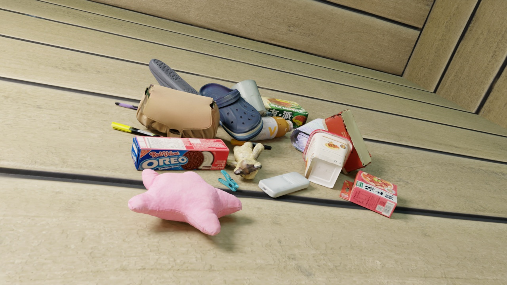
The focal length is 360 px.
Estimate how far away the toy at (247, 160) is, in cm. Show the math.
Endpoints: (247, 141), (247, 179)
Physical span ≈ 9.1 cm
Span in the image = 179 - 141 = 38 px
Distance = focal length * physical span / span in the image = 360 * 9.1 / 38 = 86.2 cm
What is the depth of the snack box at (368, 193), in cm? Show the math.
Endpoints: (344, 181), (397, 204)
Physical span ≈ 14.3 cm
Span in the image = sqrt((397 - 344)^2 + (204 - 181)^2) = 58 px
Distance = focal length * physical span / span in the image = 360 * 14.3 / 58 = 88.8 cm
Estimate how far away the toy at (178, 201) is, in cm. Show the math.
Endpoints: (141, 176), (241, 207)
Physical span ≈ 19.0 cm
Span in the image = sqrt((241 - 141)^2 + (207 - 176)^2) = 105 px
Distance = focal length * physical span / span in the image = 360 * 19.0 / 105 = 65.1 cm
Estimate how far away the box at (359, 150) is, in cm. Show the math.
Endpoints: (337, 114), (359, 169)
Physical span ≈ 16.7 cm
Span in the image = sqrt((359 - 337)^2 + (169 - 114)^2) = 59 px
Distance = focal length * physical span / span in the image = 360 * 16.7 / 59 = 101.9 cm
